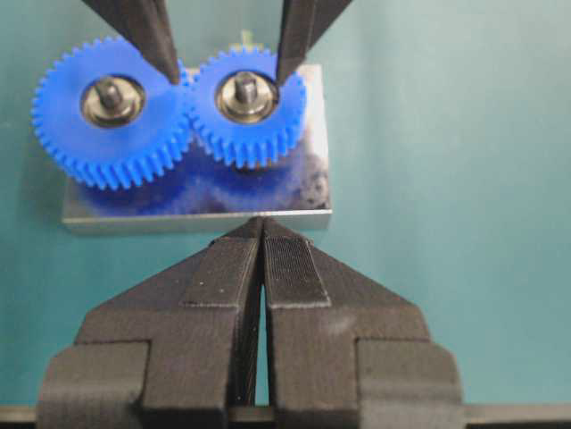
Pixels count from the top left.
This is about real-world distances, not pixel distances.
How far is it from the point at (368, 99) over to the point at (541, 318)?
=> The estimated distance from the point at (541, 318) to the point at (368, 99) is 16.7 centimeters.
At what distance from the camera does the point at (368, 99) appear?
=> The point at (368, 99) lies at roughly 36.8 centimeters from the camera.
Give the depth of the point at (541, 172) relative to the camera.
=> In this image, the depth of the point at (541, 172) is roughly 34.5 centimeters.
